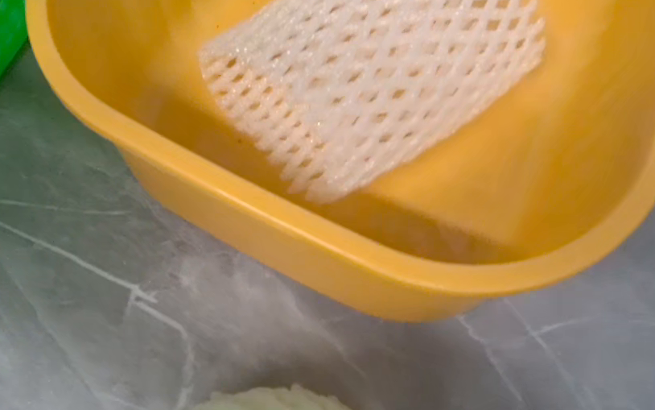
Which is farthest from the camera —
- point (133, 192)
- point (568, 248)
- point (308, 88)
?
point (133, 192)

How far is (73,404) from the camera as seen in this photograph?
15.5cm

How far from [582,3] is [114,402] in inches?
8.69

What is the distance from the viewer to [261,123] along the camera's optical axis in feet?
0.575

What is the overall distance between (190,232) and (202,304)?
2.6cm

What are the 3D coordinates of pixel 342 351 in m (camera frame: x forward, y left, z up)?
(0.173, -0.004, -0.045)

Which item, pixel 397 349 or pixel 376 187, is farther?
pixel 376 187

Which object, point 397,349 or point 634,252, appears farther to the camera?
point 634,252

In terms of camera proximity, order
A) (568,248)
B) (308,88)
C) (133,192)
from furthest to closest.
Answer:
(133,192)
(308,88)
(568,248)

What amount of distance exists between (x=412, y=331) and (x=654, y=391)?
74 mm

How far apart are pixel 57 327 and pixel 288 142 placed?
0.094 meters

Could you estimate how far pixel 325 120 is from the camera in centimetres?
16.4

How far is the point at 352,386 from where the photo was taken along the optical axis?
0.553ft

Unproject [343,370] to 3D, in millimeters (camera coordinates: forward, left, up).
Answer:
(170, -5, -50)

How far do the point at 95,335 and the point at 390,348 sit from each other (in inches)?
3.81

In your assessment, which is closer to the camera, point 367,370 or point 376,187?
point 367,370

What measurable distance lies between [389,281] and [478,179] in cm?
9.4

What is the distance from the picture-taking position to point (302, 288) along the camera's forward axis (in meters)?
0.181

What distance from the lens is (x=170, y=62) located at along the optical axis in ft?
0.673

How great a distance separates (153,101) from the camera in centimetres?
19.6

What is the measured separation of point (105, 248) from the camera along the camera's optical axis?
179mm

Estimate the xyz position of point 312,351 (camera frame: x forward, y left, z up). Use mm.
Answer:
(172, 5, -45)

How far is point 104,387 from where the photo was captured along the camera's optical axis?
158 millimetres
